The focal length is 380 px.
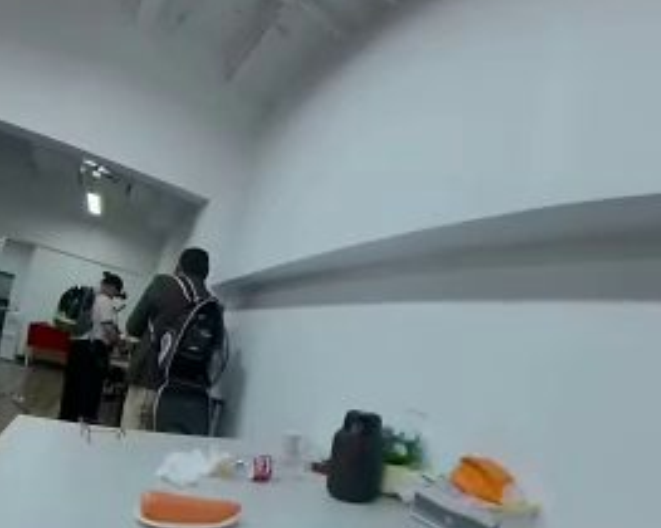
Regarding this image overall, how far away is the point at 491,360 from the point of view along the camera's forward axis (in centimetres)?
85.5

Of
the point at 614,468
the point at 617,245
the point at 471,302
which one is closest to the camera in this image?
the point at 614,468

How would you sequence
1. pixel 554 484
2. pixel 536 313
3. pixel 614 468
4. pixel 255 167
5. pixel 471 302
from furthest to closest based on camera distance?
1. pixel 255 167
2. pixel 471 302
3. pixel 536 313
4. pixel 554 484
5. pixel 614 468

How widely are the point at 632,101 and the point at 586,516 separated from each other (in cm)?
88.4

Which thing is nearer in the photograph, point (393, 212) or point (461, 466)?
point (461, 466)

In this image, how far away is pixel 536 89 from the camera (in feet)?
2.924

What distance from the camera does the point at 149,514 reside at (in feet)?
1.768

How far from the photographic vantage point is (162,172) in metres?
2.945

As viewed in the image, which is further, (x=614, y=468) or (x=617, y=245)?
(x=617, y=245)

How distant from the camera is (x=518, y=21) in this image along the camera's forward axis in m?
1.082

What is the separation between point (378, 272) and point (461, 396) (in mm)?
629

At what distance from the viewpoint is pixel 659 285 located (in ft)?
1.875

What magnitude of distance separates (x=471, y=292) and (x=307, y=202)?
1.007 meters

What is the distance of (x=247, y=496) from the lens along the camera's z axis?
74.1cm

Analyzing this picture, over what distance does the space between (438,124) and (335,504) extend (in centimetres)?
111.9

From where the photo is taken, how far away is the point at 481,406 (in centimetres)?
82.6

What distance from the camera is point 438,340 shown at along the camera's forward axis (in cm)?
103.7

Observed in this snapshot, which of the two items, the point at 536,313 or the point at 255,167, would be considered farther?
the point at 255,167

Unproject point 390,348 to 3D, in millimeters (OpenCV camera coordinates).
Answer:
(186, 267, 1202)

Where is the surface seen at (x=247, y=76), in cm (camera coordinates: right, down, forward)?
(-69.8, -147.6, 315.8)

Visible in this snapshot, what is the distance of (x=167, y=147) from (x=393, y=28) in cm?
183.6

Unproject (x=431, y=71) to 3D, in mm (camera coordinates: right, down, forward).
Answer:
(325, -723, 1377)

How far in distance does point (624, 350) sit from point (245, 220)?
2.383 m
